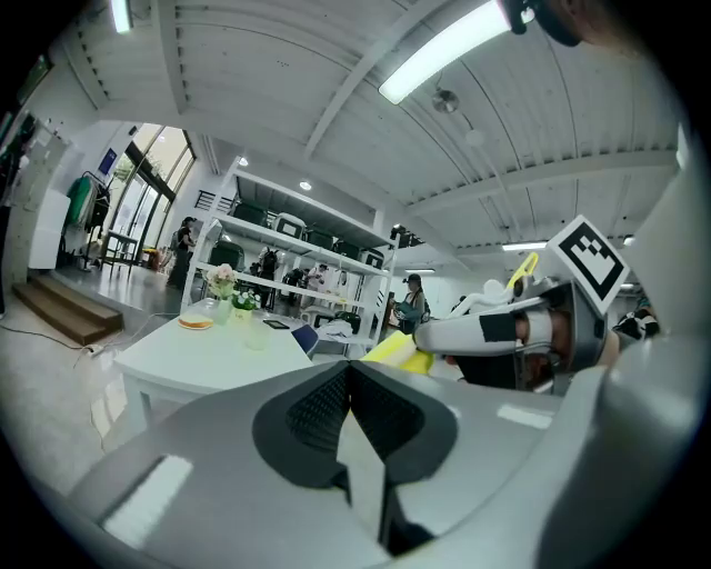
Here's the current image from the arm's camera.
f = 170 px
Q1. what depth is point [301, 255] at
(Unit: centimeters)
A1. 202.9 centimeters.

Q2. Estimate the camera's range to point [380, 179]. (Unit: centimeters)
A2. 240.9 centimeters or so.

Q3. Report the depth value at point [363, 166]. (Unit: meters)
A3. The depth is 2.197 meters.

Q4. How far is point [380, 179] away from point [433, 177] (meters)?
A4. That's roughly 0.821 meters.

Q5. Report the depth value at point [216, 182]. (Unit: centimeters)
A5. Estimated at 498.0 centimeters.

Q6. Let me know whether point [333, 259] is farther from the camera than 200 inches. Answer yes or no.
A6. no

